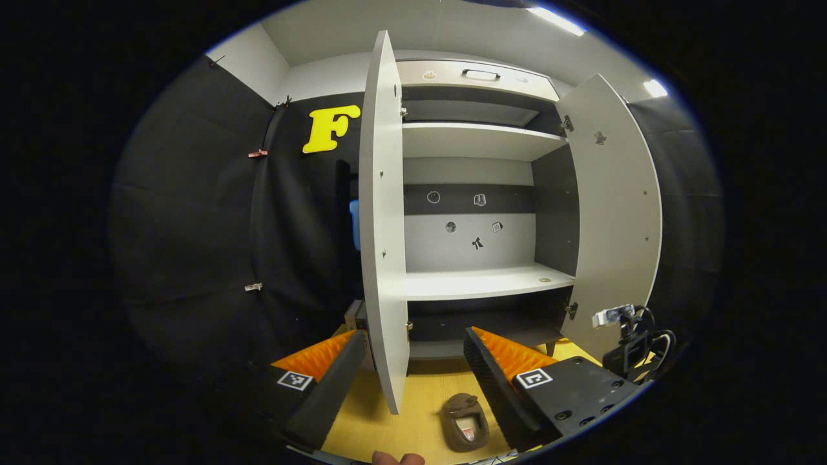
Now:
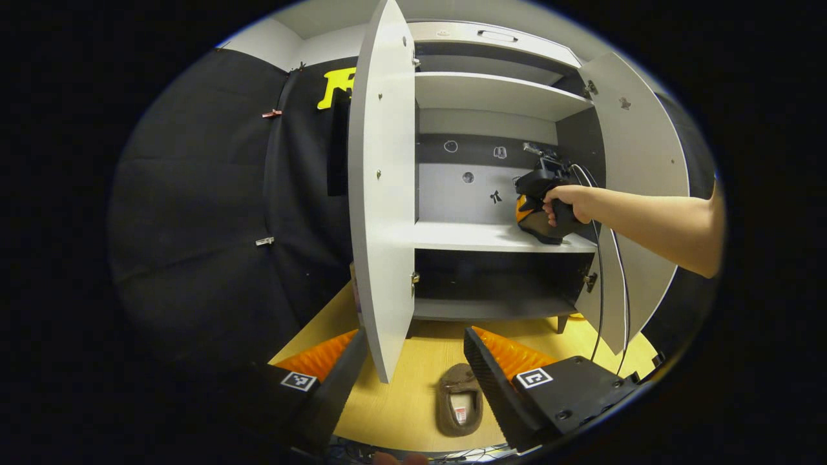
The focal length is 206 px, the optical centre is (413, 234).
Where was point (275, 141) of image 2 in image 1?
[261, 184]
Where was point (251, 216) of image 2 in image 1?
[239, 261]
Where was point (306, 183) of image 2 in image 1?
[292, 230]
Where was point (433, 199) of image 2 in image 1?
[418, 251]
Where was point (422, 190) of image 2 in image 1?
[409, 242]
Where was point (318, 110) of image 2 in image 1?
[304, 154]
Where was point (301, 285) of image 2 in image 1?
[290, 330]
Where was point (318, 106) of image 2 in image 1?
[303, 149]
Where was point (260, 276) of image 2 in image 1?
[250, 320]
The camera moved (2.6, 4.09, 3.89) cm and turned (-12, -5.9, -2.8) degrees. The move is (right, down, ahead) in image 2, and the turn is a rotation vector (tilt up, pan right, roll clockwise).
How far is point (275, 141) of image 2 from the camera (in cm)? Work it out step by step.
Same point in image 1: (261, 184)
Lens distortion: too large to triangulate
Depth by eye ≈ 74.2 cm
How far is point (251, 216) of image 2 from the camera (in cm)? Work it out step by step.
Same point in image 1: (239, 261)
Lens distortion: too large to triangulate
Depth by eye ≈ 71.5 cm
